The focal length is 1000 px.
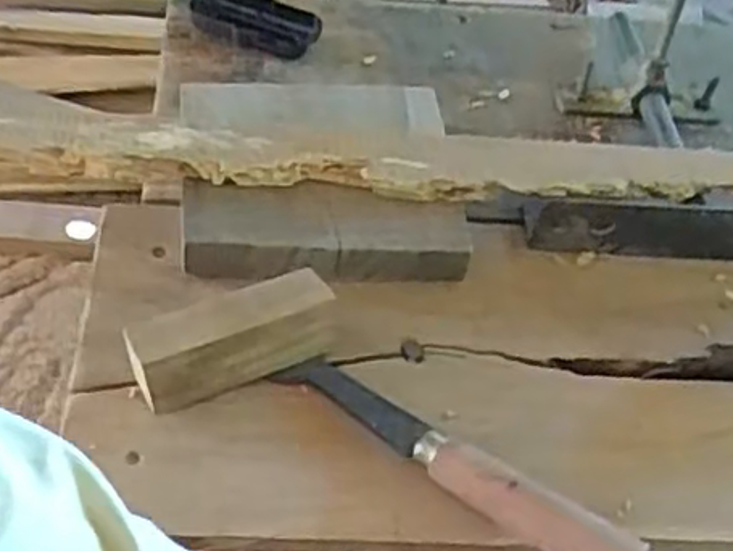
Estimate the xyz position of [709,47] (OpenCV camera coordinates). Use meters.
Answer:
(0.316, -0.210, 0.934)

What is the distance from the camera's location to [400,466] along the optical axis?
587 mm

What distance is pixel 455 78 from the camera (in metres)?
0.862

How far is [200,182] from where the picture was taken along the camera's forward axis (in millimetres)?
693

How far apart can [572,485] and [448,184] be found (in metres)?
0.223

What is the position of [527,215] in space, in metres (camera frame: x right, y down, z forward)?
(0.118, -0.044, 0.737)

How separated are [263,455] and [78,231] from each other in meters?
1.330

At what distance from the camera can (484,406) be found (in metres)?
0.635

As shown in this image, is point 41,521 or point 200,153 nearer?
point 41,521

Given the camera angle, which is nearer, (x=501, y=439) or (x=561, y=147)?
(x=501, y=439)

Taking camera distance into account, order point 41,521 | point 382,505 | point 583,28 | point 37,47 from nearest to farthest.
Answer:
point 41,521
point 382,505
point 583,28
point 37,47

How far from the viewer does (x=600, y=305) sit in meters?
0.701

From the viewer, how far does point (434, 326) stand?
672 mm

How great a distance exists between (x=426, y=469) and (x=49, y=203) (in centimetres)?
144.7

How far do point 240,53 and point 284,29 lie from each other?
0.046 m

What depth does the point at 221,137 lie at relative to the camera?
27.57 inches

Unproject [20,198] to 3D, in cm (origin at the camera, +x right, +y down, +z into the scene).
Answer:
(-66.2, -14.6, 188.9)

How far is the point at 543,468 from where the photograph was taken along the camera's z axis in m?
0.607

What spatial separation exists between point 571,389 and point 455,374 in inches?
3.01

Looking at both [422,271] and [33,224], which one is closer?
[422,271]

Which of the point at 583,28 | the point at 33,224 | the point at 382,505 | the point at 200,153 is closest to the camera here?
the point at 382,505

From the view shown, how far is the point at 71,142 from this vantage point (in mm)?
672

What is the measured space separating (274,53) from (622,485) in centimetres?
46.7
